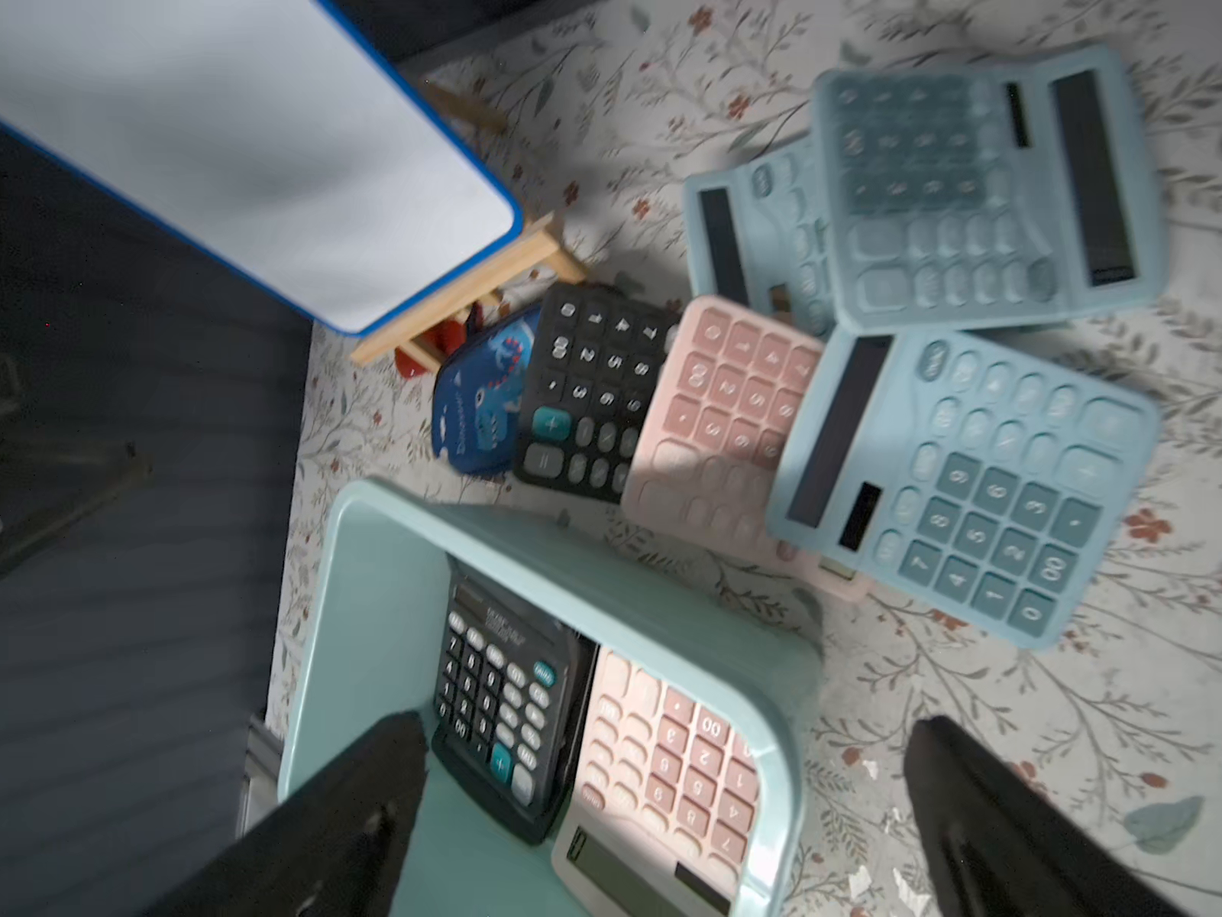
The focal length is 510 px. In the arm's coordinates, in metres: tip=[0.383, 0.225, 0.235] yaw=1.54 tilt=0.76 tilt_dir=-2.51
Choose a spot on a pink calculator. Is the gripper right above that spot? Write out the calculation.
Pink calculator: at (741, 361)
Going straight down, the gripper lands at: (876, 590)
Gap right in the picture ≈ -0.049 m
Gap up in the picture ≈ 0.112 m
Picture right, in the arm's axes = (cos(yaw), sin(yaw)) = (cos(1.54), sin(1.54)) = (0.031, 1.000)
Picture up, in the arm's axes = (-sin(yaw), cos(yaw)) = (-1.000, 0.031)
Move = gap right × picture right + gap up × picture up = -0.049 × (0.031, 1.000) + 0.112 × (-1.000, 0.031) = (-0.114, -0.046) m
New position = tip + move = (0.383, 0.225) + (-0.114, -0.046) = (0.269, 0.179) m
Length of the move = √((-0.114)² + (-0.046)²) = 0.123 m
Lined up (within 0.02 m)? 0.123 ≥ 0.02, so no
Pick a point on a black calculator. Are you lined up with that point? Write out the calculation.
Black calculator: at (598, 354)
Going straight down, the gripper lands at: (876, 590)
Gap right in the picture ≈ -0.143 m
Gap up in the picture ≈ 0.128 m
Picture right, in the arm's axes = (cos(yaw), sin(yaw)) = (cos(1.54), sin(1.54)) = (0.031, 1.000)
Picture up, in the arm's axes = (-sin(yaw), cos(yaw)) = (-1.000, 0.031)
Move = gap right × picture right + gap up × picture up = -0.143 × (0.031, 1.000) + 0.128 × (-1.000, 0.031) = (-0.132, -0.139) m
New position = tip + move = (0.383, 0.225) + (-0.132, -0.139) = (0.251, 0.086) m
Length of the move = √((-0.132)² + (-0.139)²) = 0.192 m
Lined up (within 0.02 m)? 0.192 ≥ 0.02, so no
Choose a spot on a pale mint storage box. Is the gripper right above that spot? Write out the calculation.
Pale mint storage box: at (364, 676)
Going straight down, the gripper lands at: (876, 590)
Gap right in the picture ≈ -0.298 m
Gap up in the picture ≈ -0.062 m
Picture right, in the arm's axes = (cos(yaw), sin(yaw)) = (cos(1.54), sin(1.54)) = (0.031, 1.000)
Picture up, in the arm's axes = (-sin(yaw), cos(yaw)) = (-1.000, 0.031)
Move = gap right × picture right + gap up × picture up = -0.298 × (0.031, 1.000) + (-0.062) × (-1.000, 0.031) = (0.053, -0.300) m
New position = tip + move = (0.383, 0.225) + (0.053, -0.300) = (0.436, -0.075) m
Length of the move = √(0.053² + (-0.300)²) = 0.305 m
Lined up (within 0.02 m)? 0.305 ≥ 0.02, so no
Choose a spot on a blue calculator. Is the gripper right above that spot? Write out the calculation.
Blue calculator: at (964, 463)
Going straight down, the gripper lands at: (876, 590)
Gap right in the picture ≈ 0.048 m
Gap up in the picture ≈ 0.063 m
Picture right, in the arm's axes = (cos(yaw), sin(yaw)) = (cos(1.54), sin(1.54)) = (0.031, 1.000)
Picture up, in the arm's axes = (-sin(yaw), cos(yaw)) = (-1.000, 0.031)
Move = gap right × picture right + gap up × picture up = 0.048 × (0.031, 1.000) + 0.063 × (-1.000, 0.031) = (-0.062, 0.050) m
New position = tip + move = (0.383, 0.225) + (-0.062, 0.050) = (0.321, 0.275) m
Length of the move = √((-0.062)² + 0.050²) = 0.080 m
Lined up (within 0.02 m)? 0.080 ≥ 0.02, so no
